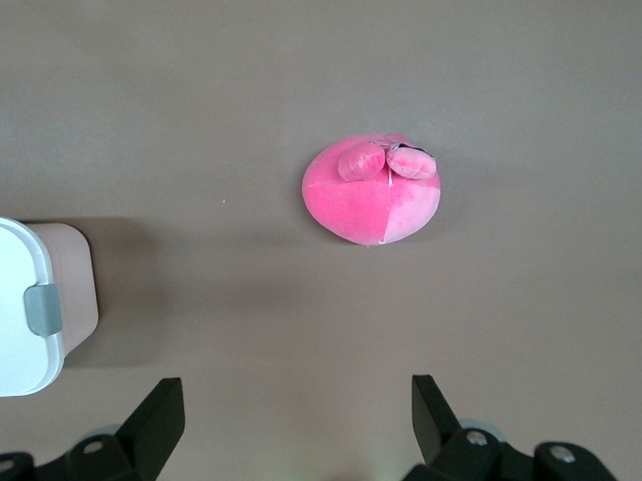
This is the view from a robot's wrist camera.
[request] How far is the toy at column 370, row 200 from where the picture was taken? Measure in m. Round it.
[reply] 0.46 meters.
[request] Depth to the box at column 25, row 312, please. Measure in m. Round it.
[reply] 0.48 meters.
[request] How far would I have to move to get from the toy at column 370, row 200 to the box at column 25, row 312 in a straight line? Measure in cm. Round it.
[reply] 45 centimeters.
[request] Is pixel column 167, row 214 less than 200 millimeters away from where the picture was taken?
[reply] No.
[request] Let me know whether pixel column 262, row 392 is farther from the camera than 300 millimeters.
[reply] Yes.
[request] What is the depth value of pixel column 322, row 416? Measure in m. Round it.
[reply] 0.67 meters.
